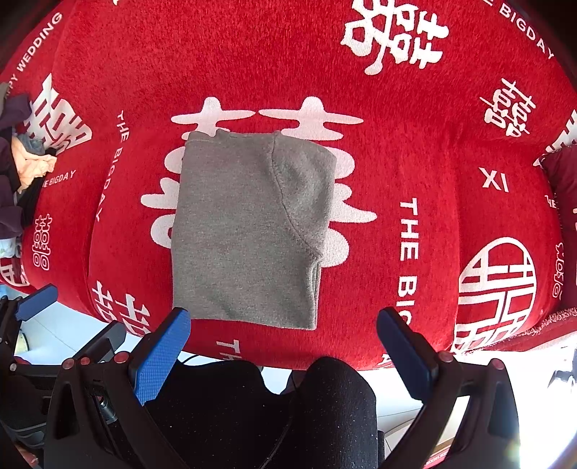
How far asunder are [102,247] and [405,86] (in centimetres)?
67.6

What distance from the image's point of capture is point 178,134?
0.374 m

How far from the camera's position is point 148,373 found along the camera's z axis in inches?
2.65

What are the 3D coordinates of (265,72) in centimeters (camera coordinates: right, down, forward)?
(-3.8, -30.3, 31.2)

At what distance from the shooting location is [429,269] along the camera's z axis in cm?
30.5

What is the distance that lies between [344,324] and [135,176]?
18.52 inches

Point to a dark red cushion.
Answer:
(562, 180)

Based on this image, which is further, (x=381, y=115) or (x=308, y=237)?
(x=381, y=115)

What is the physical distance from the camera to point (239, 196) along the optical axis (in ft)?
0.932

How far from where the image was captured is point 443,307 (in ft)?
0.991

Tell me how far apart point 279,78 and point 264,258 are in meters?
0.321

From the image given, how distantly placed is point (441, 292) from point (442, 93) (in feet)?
1.209

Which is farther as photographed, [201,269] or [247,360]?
[247,360]

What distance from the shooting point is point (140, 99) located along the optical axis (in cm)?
33.7

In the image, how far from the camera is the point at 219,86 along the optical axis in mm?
337

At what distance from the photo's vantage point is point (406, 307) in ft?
0.988

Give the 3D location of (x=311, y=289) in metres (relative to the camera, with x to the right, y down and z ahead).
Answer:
(0.029, 0.057, 0.269)
